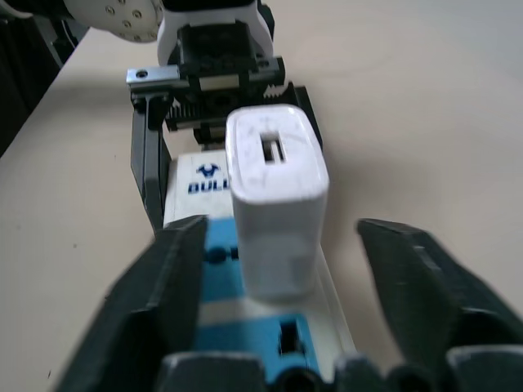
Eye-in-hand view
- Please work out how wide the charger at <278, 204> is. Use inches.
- My estimate is 0.9 in.
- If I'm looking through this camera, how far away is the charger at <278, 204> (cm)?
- Roughly 7.9 cm from the viewpoint.
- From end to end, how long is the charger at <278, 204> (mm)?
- Estimated 63 mm.
